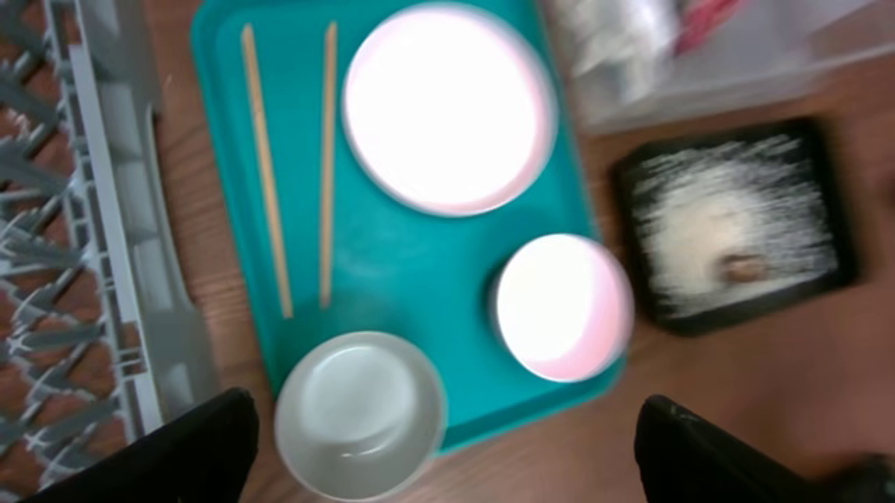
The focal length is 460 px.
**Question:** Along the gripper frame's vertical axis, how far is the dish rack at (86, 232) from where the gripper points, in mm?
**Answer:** The TCP, moving up or down in the end effector's frame to center on the dish rack at (86, 232), needs to go 58 millimetres down.

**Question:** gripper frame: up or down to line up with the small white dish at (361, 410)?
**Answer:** For pointing at the small white dish at (361, 410), the required vertical shift in the gripper frame is down.

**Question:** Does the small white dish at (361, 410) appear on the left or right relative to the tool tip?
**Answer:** For alignment with the small white dish at (361, 410), the direction of travel is left.

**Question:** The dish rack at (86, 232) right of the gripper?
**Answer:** no

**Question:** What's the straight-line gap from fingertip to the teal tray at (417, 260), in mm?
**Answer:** Straight-line range from the fingertips to the teal tray at (417, 260): 301 millimetres.

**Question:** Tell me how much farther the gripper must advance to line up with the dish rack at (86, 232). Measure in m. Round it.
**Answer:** Counting only the direction the gripper points, the dish rack at (86, 232) is ahead of the jaw tips by 0.23 metres.

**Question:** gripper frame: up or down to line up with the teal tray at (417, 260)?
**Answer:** In the tool frame, pointing straight at the teal tray at (417, 260) requires the gripper to move down.

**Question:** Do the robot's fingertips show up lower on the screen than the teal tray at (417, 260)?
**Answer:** Yes.

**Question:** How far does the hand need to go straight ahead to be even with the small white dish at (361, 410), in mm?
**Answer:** The remaining forward travel before the fingers are even with the small white dish at (361, 410) is 201 millimetres.

